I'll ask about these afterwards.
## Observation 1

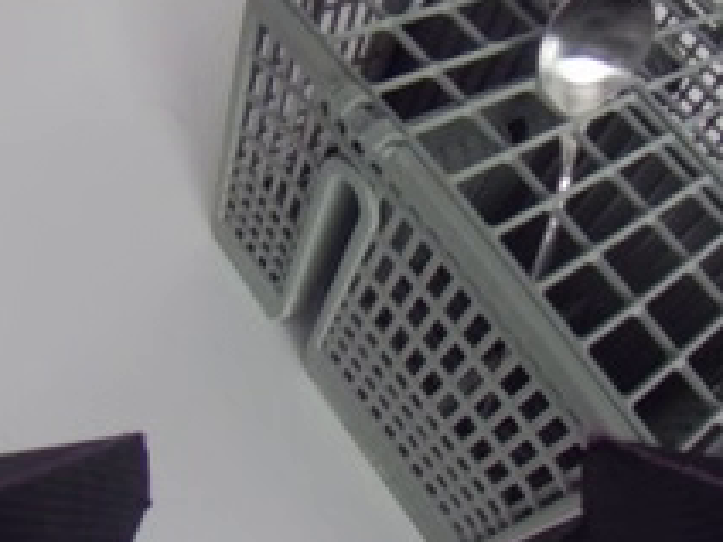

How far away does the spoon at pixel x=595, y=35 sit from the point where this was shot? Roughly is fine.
17cm.

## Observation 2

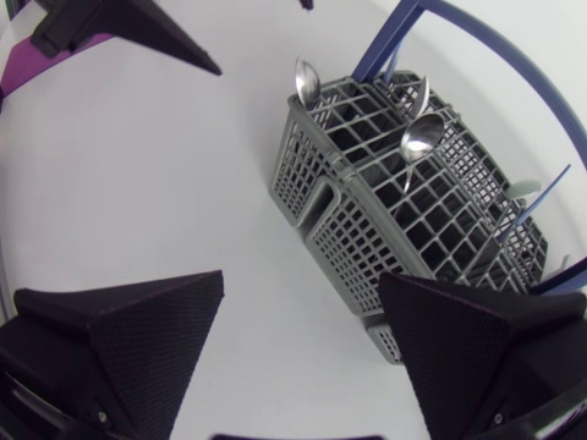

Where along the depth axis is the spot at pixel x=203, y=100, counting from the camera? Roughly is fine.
30cm.

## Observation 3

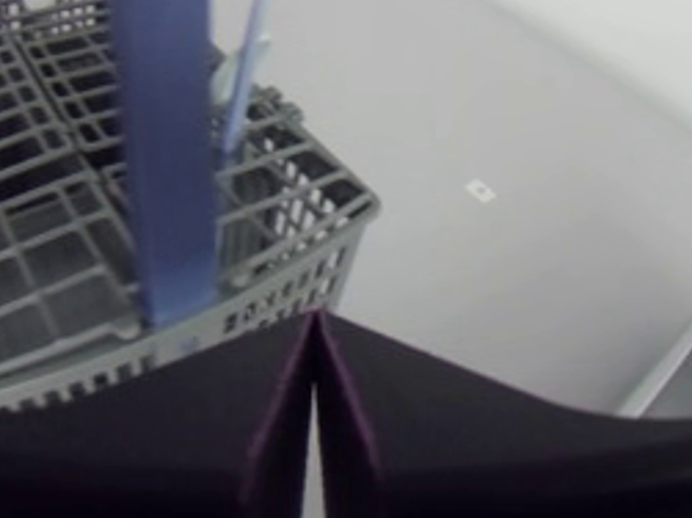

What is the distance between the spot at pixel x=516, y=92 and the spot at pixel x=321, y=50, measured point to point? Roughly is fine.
17cm.

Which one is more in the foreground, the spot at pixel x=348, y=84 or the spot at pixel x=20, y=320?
The spot at pixel x=20, y=320.

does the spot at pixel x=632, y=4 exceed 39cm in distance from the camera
Yes.

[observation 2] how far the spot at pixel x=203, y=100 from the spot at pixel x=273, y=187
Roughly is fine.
15cm.

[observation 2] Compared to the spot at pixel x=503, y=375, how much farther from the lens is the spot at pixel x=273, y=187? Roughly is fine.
22cm.

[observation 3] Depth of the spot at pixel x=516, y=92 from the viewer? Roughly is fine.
50cm.

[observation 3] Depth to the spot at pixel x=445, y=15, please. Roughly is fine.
58cm.

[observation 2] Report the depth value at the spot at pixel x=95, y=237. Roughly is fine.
21cm.

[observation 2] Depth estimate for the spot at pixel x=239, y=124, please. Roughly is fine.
30cm.

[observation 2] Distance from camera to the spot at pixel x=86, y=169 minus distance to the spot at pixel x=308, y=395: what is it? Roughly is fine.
3cm.

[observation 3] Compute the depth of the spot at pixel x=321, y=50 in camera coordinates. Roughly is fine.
48cm.

